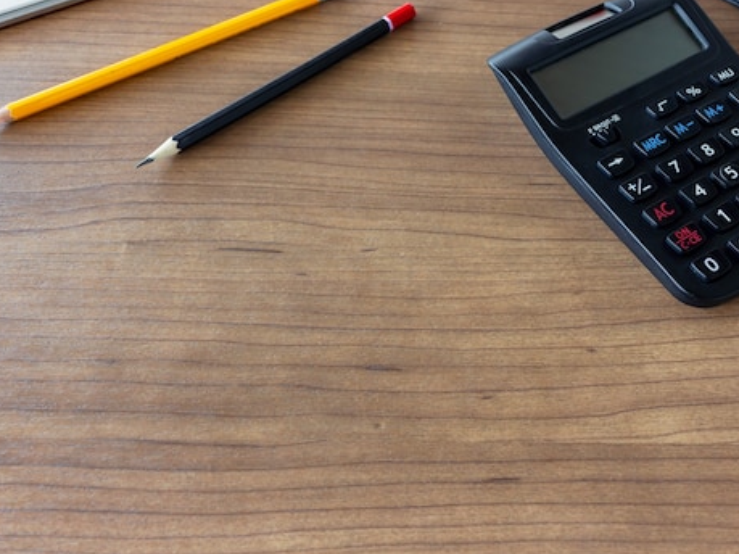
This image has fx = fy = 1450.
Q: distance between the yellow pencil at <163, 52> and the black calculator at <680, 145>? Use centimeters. 22.2
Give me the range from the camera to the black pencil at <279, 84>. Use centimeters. 61.1
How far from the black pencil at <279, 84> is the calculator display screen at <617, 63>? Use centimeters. 14.3
